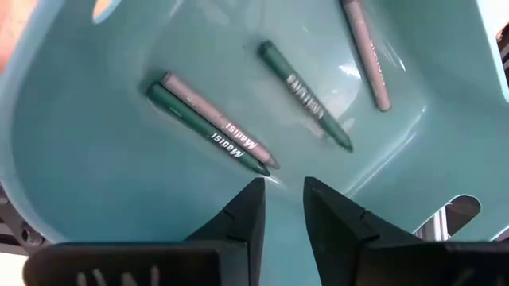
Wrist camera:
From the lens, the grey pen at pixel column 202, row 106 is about fourteen centimetres away.
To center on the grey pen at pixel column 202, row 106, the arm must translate left.
